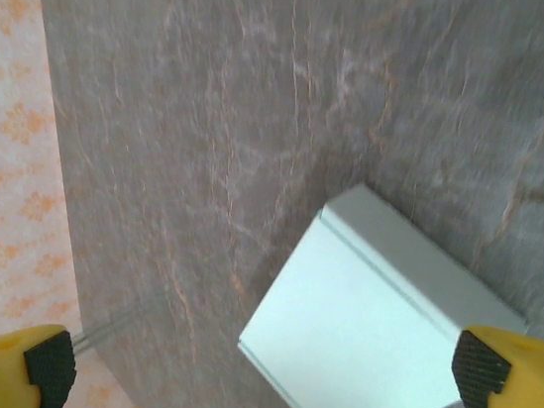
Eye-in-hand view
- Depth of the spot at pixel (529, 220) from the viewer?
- 17 centimetres
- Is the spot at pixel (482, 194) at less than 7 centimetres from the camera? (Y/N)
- N
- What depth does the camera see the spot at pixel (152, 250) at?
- 43 centimetres
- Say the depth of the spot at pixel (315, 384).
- 24 centimetres
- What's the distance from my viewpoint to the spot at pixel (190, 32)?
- 26 centimetres
